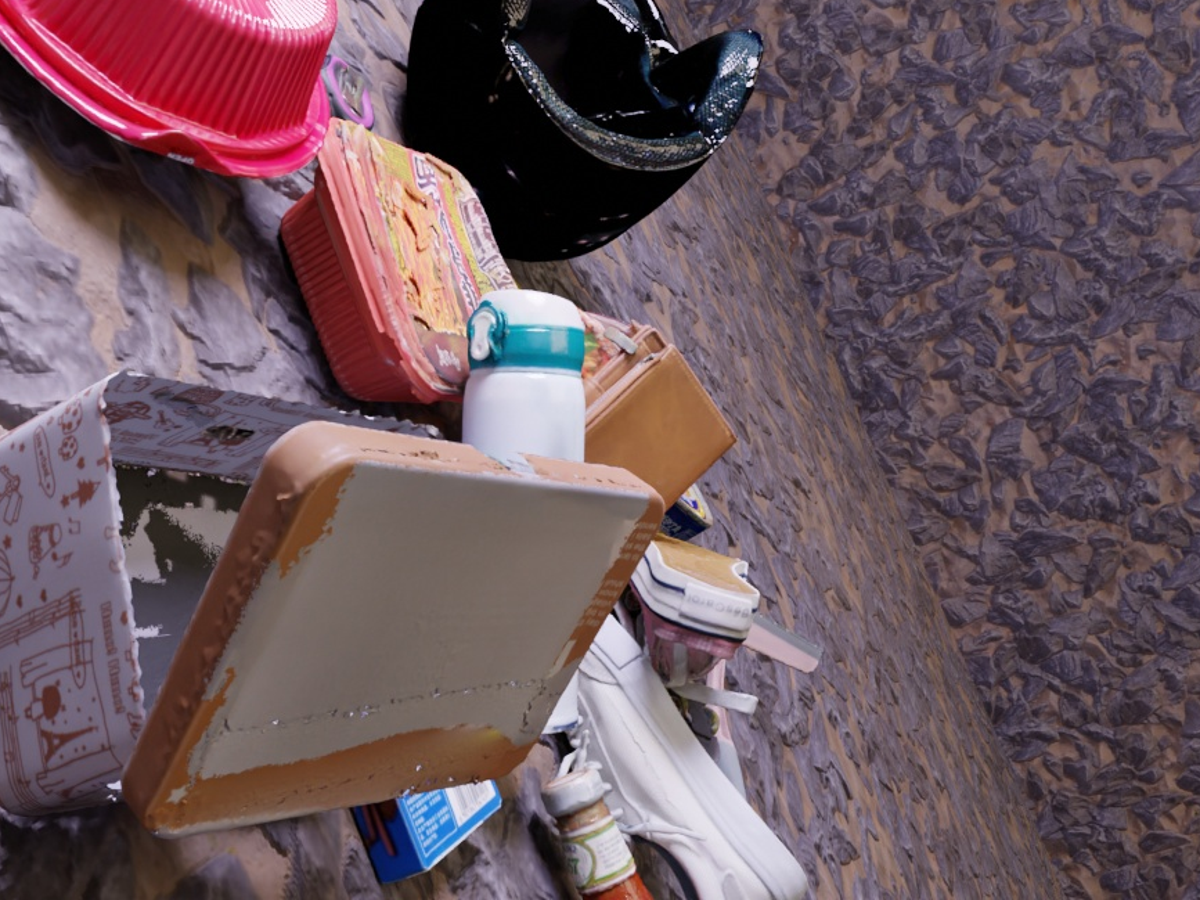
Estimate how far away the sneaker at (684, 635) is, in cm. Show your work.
Opposite edges: (693, 544), (693, 702)
Real size parallel to the image plane ≈ 10.2 cm
Apparent size = 702 - 544 = 158 px
Focal length ≈ 1270 px
Distance from the camera = focal length · real size / apparent size = 1270 · 10.2 / 158 = 82.0 cm
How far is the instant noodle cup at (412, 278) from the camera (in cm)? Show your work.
Opposite edges: (451, 167), (343, 390)
Real size parallel to the image plane ≈ 14.3 cm
Apparent size = √((451 - 343)² + (390 - 167)²) = 248 px
Distance from the camera = focal length · real size / apparent size = 1270 · 14.3 / 248 = 73.2 cm
